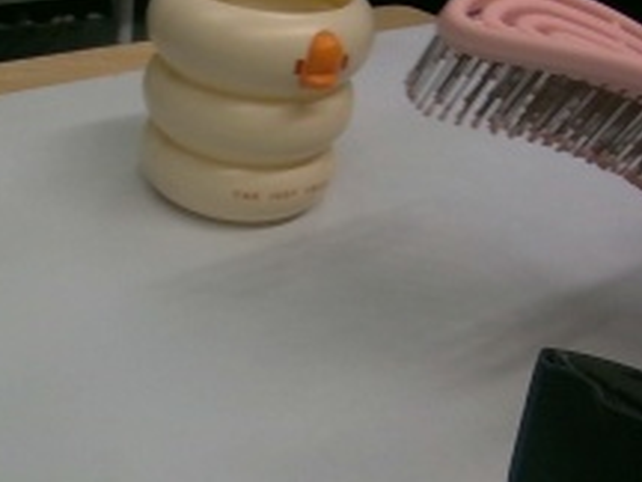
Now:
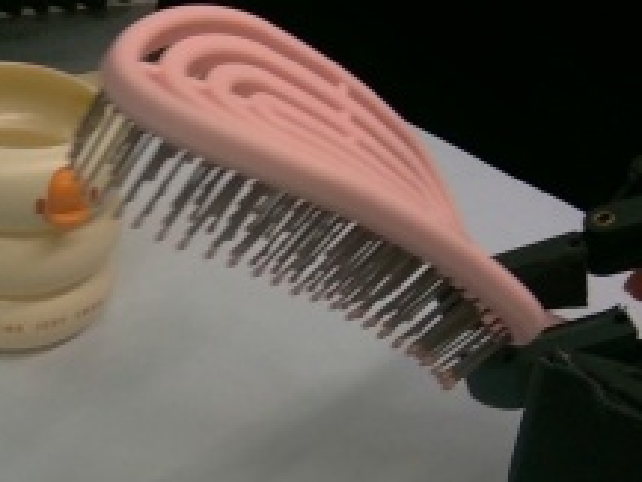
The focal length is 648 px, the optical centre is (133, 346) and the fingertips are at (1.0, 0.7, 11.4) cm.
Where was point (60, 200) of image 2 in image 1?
[318, 62]
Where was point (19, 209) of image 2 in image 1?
[278, 69]
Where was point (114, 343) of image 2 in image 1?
[339, 222]
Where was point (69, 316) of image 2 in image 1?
[300, 191]
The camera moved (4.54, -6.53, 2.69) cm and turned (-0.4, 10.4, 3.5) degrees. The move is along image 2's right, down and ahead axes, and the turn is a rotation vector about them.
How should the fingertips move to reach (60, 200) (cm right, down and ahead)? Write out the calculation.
In image 1: (318, 62)
Lens distortion: small
With the camera's turn undone = (318, 62) rotated by (0.4, -10.4, -3.5) degrees = (179, 59)
Shift in y = 59 − 200 = -141 px
Pixels from centre = 59 − 346 = -287 px
Depth = (focal length × move down − pixels from centre × move ahead) ÷ shift = (648 × (-6.53) − (-287) × 2.69) ÷ (-141) = (-4231.44 − (-772.03)) ÷ (-141) = -3459.41 ÷ (-141) = 24.5 cm
Right of the camera = (x − centre x) × depth ÷ focal length = (60 − 133) × 24.5 ÷ 648 = -2.8 cm
Down from the camera = (y − centre y) × depth ÷ focal length = (200 − 346) × 24.5 ÷ 648 = -5.5 cm
Offset = (right, down, depth) − fingertips = (-2.8, -5.5, 24.5) − (1.0, 0.7, 11.4) = (-3.8, -6.2, 13.1) cm
Between the fingers? no
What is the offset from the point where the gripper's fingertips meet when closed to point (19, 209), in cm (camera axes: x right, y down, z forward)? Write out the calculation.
In image 1: (278, 69)
Lens distortion: small
With the camera's turn undone = (278, 69) rotated by (0.4, -10.4, -3.5) degrees = (142, 65)
Shift in y = 65 − 209 = -144 px
Pixels from centre = 65 − 346 = -281 px
Depth = (focal length × move down − pixels from centre × move ahead) ÷ shift = (648 × (-6.53) − (-281) × 2.69) ÷ (-144) = (-4231.44 − (-755.89)) ÷ (-144) = -3475.55 ÷ (-144) = 24.1 cm
Right of the camera = (x − centre x) × depth ÷ focal length = (19 − 133) × 24.1 ÷ 648 = -4.2 cm
Down from the camera = (y − centre y) × depth ÷ focal length = (209 − 346) × 24.1 ÷ 648 = -5.1 cm
Offset = (right, down, depth) − fingertips = (-4.2, -5.1, 24.1) − (1.0, 0.7, 11.4) = (-5.2, -5.8, 12.7) cm
Between the fingers? no
